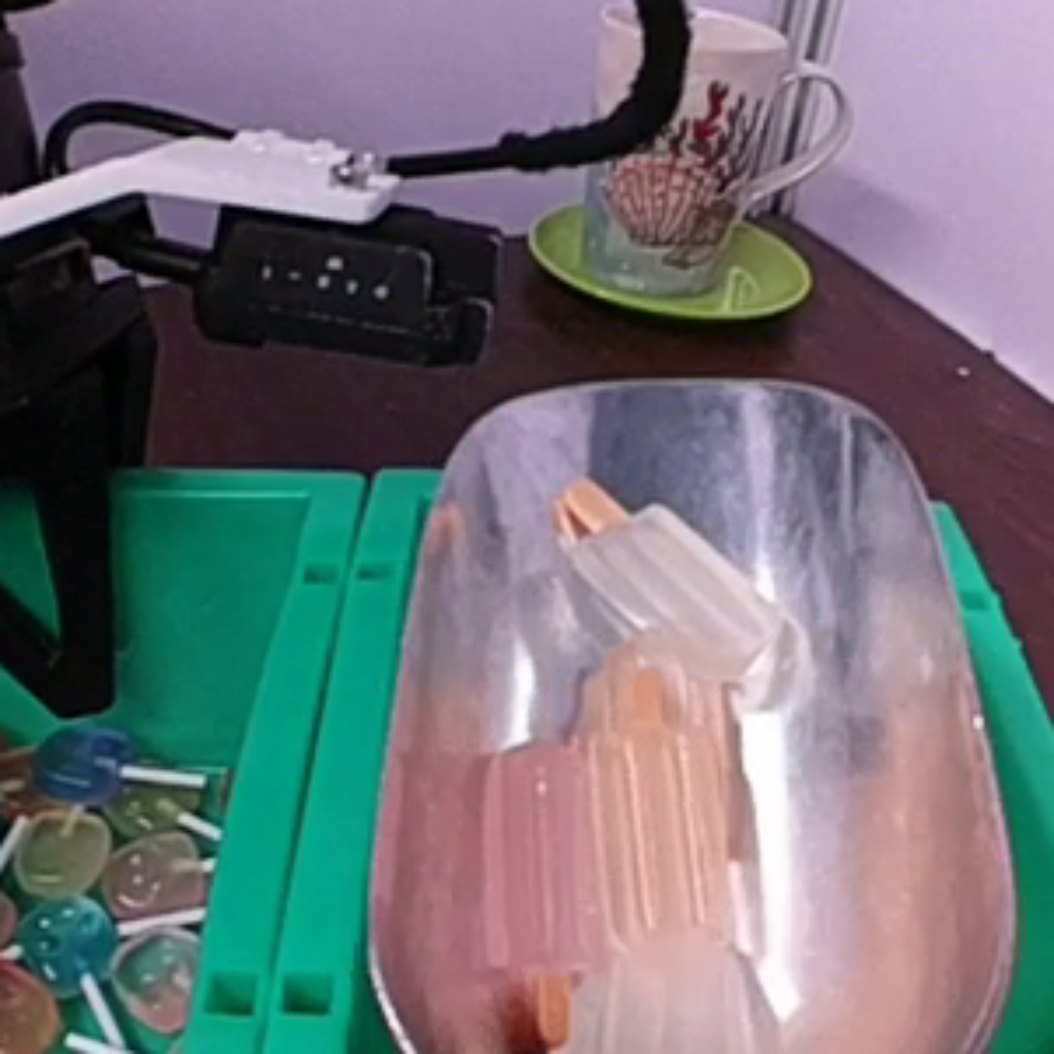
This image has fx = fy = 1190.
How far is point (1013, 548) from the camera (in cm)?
49.0
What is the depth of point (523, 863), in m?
0.103
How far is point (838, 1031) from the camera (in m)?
0.093
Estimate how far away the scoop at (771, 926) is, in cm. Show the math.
True size ≈ 5.6 cm
Edge pixels: (372, 926), (1013, 926)
Apparent size = 1013 - 372 = 641 px
Depth = focal length * true size / apparent size = 1190 * 5.6 / 641 = 10.4 cm
